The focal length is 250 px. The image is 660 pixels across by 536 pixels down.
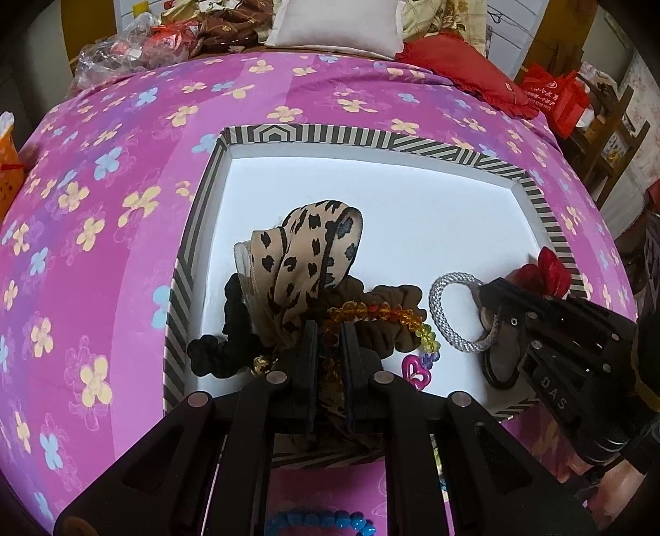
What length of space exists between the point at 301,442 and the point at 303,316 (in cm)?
6.2

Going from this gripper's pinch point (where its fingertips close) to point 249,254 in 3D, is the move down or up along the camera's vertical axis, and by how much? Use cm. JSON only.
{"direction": "up", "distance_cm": 4.2}

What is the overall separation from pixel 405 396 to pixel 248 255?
83 millimetres

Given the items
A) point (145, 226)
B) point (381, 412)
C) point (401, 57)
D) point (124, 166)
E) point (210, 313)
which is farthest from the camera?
point (401, 57)

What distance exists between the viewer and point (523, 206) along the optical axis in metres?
0.228

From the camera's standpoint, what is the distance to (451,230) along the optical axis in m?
0.197

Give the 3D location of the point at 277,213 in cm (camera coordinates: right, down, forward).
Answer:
(-3.6, -4.2, 18.2)

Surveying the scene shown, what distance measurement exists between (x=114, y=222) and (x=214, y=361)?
168mm

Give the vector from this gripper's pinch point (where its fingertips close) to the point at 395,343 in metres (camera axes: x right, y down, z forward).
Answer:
(0.038, 0.005, 0.001)

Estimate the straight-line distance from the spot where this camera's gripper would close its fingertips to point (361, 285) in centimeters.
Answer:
3.6

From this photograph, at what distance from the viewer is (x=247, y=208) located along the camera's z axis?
18.1cm

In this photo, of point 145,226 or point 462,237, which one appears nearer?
point 145,226

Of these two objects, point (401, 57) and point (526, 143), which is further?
point (401, 57)

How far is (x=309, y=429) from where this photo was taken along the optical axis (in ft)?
0.213

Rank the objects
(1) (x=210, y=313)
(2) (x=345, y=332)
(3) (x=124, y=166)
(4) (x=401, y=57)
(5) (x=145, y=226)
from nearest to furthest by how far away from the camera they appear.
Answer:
(2) (x=345, y=332), (1) (x=210, y=313), (5) (x=145, y=226), (3) (x=124, y=166), (4) (x=401, y=57)

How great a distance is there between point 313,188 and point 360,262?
2.90 inches

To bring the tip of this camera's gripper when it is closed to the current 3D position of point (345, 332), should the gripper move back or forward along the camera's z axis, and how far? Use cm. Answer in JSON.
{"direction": "back", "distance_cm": 2.5}

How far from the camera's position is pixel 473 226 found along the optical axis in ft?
0.669

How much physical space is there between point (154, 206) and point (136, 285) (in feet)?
0.238

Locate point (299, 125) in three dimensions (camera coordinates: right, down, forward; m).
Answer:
(-0.022, -0.119, 0.183)

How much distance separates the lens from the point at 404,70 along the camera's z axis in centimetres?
33.7

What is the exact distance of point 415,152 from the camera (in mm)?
211

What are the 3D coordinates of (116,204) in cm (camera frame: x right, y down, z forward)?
(-19.7, -6.2, 17.2)

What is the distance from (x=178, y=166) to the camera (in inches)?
7.82

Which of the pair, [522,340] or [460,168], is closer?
[522,340]

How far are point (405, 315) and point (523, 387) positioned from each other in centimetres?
13.1

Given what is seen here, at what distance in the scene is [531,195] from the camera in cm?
21.4
